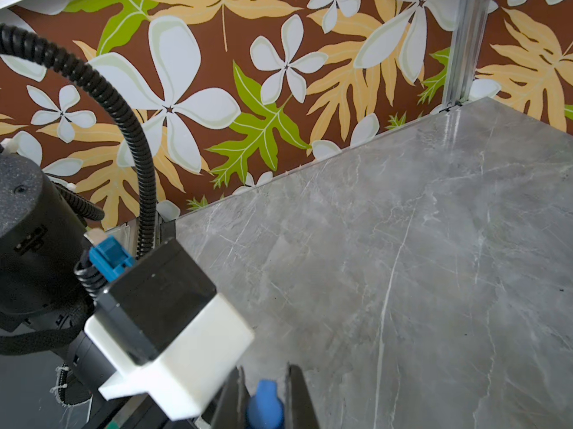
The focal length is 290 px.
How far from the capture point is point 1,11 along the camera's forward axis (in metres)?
0.37

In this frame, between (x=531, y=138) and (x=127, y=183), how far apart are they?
752 millimetres

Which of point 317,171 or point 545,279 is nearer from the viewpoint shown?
point 545,279

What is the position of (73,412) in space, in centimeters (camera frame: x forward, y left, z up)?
(36.8, 29.3, -25.6)

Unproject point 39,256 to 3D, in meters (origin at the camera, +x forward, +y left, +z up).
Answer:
(0.122, 0.113, -0.018)

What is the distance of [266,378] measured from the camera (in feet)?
1.18

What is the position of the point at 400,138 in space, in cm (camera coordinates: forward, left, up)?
(63.3, -22.9, 14.5)

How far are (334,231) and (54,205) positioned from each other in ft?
1.37

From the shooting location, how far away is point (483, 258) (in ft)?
1.37

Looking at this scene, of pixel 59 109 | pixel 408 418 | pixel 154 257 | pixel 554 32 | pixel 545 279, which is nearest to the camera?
pixel 154 257

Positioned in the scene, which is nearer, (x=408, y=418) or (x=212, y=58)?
(x=408, y=418)

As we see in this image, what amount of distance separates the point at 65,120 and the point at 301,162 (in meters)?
0.48

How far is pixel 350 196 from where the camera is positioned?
0.55 metres

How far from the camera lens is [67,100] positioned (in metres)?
0.46

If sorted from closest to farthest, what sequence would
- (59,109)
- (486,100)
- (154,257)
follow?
(154,257), (59,109), (486,100)

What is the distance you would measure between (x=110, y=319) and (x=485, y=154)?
62.4 centimetres

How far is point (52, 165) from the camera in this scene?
50.7 centimetres

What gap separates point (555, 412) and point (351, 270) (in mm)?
233

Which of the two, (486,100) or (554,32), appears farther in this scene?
(486,100)

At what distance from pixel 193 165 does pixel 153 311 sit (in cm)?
56.1

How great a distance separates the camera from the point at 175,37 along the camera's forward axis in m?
0.47

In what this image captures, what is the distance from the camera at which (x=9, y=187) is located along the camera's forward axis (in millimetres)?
119

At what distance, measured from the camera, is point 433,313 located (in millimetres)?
381
